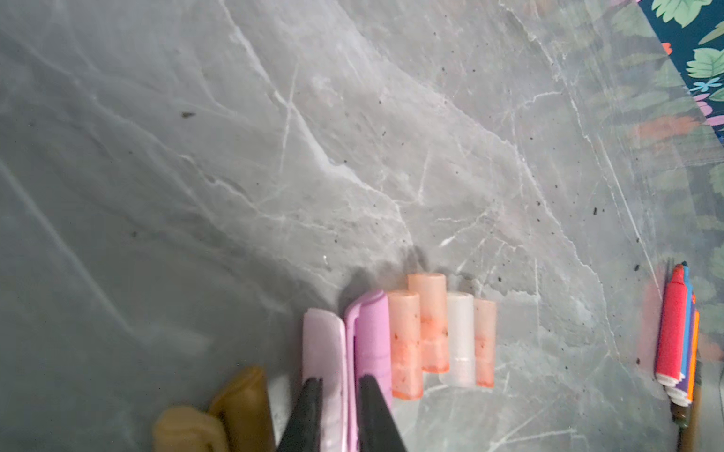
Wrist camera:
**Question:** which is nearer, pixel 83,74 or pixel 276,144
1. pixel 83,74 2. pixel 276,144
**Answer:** 1

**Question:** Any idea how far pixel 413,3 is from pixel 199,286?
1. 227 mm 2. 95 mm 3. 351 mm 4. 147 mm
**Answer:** 4

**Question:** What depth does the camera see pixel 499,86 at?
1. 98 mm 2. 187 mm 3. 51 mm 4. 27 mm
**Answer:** 2

